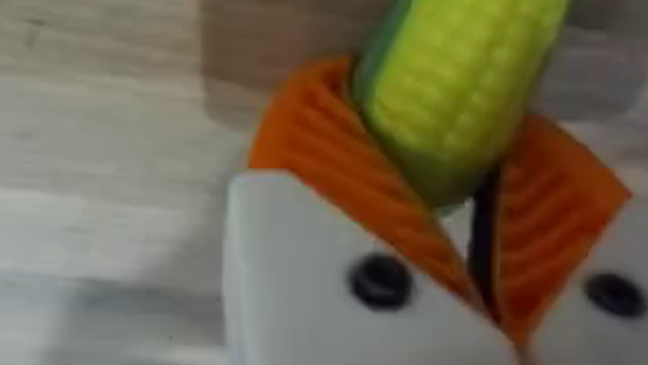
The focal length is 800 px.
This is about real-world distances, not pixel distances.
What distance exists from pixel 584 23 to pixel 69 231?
0.452 ft

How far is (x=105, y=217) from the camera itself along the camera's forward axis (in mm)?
212

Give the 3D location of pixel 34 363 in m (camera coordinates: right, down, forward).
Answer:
(-0.094, 0.059, 0.256)

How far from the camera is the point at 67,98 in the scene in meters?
0.183

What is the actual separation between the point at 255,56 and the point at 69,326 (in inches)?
4.56

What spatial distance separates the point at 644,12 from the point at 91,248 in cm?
14.9

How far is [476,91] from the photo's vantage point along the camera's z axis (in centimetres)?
15.9

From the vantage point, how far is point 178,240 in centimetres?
22.1

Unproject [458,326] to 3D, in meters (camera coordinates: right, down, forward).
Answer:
(0.018, 0.020, 0.117)

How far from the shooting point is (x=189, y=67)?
18.1 cm

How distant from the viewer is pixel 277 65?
0.180 m

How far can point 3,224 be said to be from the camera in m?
0.210

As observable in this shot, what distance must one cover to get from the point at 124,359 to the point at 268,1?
141 millimetres

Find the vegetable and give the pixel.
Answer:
[465, 49]

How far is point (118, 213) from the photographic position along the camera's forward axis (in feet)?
0.693
